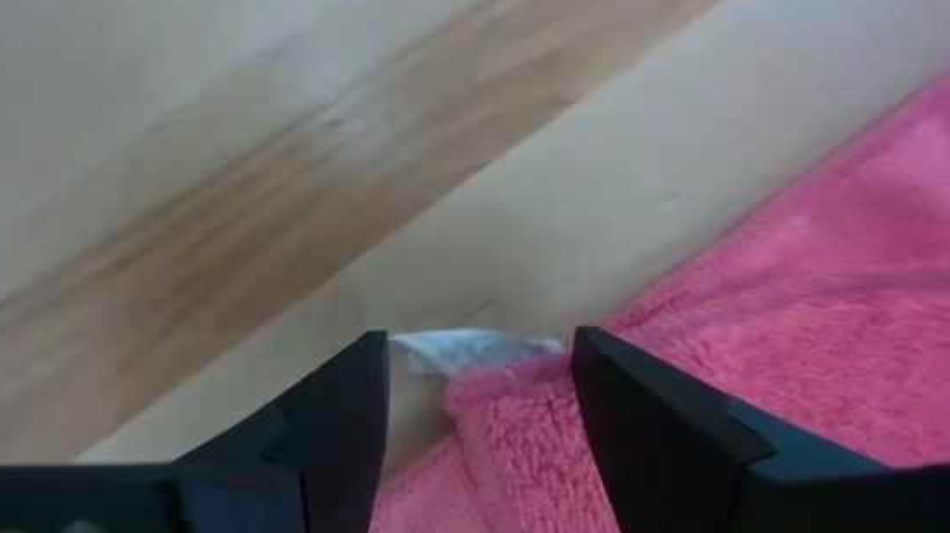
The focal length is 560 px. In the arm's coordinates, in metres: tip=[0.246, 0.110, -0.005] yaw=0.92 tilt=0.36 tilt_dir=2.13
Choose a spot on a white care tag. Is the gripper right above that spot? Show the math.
White care tag: at (454, 351)
Going straight down, the gripper lands at: (475, 350)
Offset right in the picture ≈ -0.005 m
Offset up in the picture ≈ 0.000 m
Picture right, in the arm's axes = (cos(yaw), sin(yaw)) = (cos(0.92), sin(0.92)) = (0.606, 0.796)
Picture up, in the arm's axes = (-sin(yaw), cos(yaw)) = (-0.796, 0.606)
Move = offset right × picture right + offset up × picture up = -0.005 × (0.606, 0.796) + 0.000 × (-0.796, 0.606) = (-0.003, -0.004) m
Target = tip + move = (0.246, 0.110) + (-0.003, -0.004) = (0.243, 0.106) m
Length of the move = √((-0.003)² + (-0.004)²) = 0.005 m
Lined up (within 0.02 m)? 0.005 < 0.02, so yes
